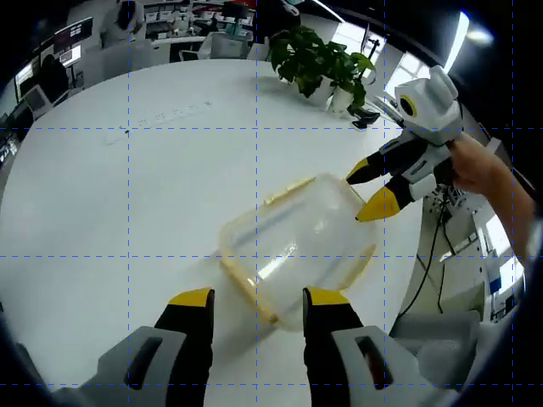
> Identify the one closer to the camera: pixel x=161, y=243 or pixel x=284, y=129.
pixel x=161, y=243
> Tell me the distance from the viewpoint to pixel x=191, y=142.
27.5 centimeters
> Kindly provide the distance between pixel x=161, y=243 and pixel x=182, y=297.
11.3 centimeters
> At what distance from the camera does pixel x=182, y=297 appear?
8.9 centimeters
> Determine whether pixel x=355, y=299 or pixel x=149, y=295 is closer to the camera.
pixel x=149, y=295
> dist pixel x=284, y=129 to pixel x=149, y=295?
38.1 centimeters
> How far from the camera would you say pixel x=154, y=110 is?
30.6 centimeters
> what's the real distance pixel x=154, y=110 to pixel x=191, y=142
16.7 centimeters
